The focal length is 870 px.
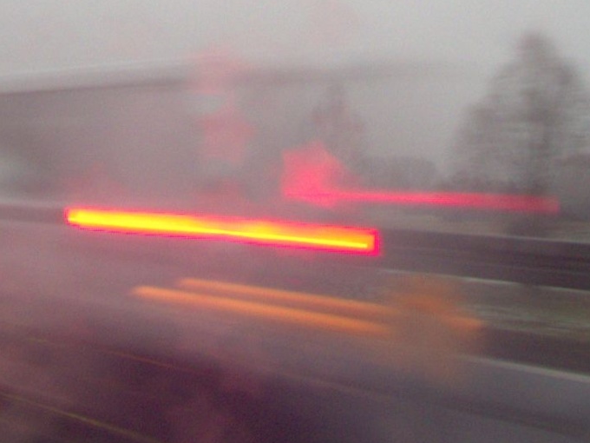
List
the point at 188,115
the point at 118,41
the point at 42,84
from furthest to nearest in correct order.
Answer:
1. the point at 42,84
2. the point at 118,41
3. the point at 188,115

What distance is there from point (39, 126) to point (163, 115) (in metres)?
0.89

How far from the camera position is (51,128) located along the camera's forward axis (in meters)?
3.88

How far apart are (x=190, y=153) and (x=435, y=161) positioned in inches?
39.8

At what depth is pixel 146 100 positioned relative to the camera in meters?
3.61

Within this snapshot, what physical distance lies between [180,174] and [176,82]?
40 centimetres

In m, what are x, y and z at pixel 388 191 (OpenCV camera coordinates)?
(0.30, -0.10, 2.80)

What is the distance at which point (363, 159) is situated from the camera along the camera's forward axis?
284cm

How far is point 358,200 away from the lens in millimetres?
2865

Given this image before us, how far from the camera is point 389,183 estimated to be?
2796mm

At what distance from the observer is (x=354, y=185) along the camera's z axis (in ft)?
9.36

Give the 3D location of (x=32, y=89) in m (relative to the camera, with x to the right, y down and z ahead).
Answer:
(-1.27, -0.62, 4.11)

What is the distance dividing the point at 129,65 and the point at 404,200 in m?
1.54

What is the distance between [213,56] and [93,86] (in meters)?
0.72

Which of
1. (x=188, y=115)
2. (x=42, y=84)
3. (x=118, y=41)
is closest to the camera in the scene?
(x=188, y=115)

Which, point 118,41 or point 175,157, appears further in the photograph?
point 118,41

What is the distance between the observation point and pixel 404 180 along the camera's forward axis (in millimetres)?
2765

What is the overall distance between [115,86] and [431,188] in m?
1.61

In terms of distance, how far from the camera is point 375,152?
2.80 meters

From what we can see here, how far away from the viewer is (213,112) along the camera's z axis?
3290mm

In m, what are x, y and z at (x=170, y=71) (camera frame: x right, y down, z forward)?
(-0.51, -0.59, 3.48)

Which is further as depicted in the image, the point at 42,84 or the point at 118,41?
the point at 42,84
